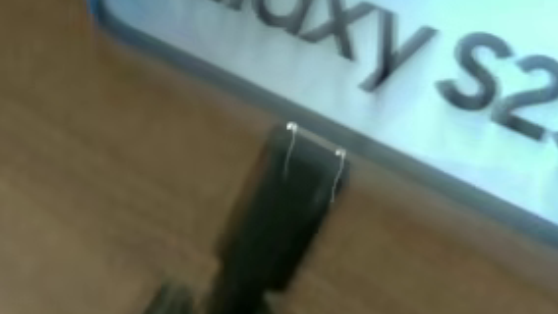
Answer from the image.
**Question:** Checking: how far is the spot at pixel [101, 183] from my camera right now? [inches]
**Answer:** 13.1

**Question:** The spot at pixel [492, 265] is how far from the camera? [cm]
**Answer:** 31.9

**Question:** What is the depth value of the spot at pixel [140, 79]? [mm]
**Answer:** 356

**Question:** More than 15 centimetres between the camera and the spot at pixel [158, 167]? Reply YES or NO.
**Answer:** YES

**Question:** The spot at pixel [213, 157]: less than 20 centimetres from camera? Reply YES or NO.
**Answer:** NO

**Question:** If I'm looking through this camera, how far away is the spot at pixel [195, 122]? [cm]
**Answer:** 34.6

